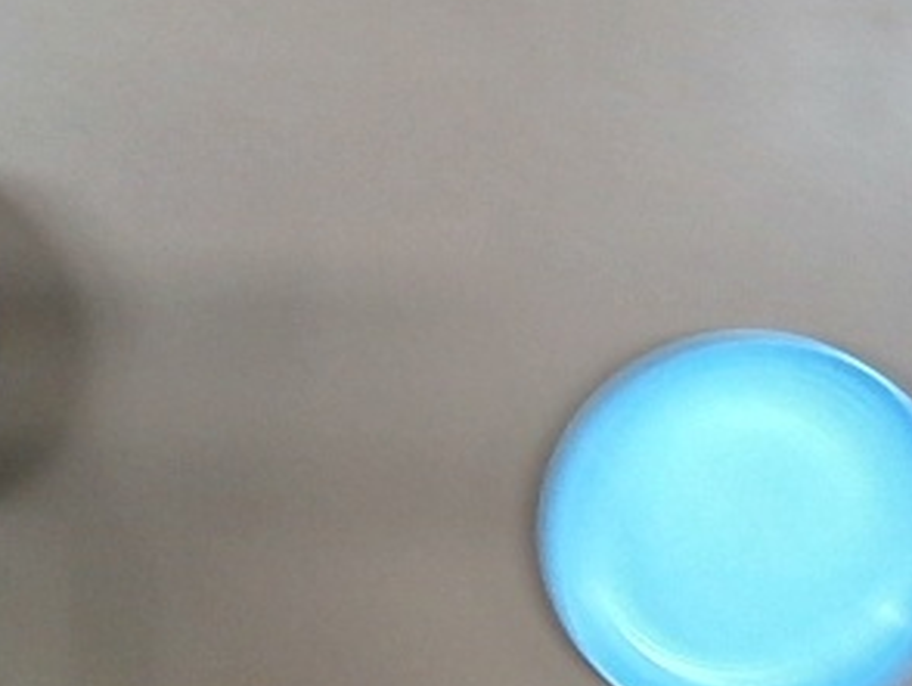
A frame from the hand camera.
Let me know whether the blue plate exceeds 0.14 m in width.
yes
please estimate depth for the blue plate
Roughly is fine.
0.59 m
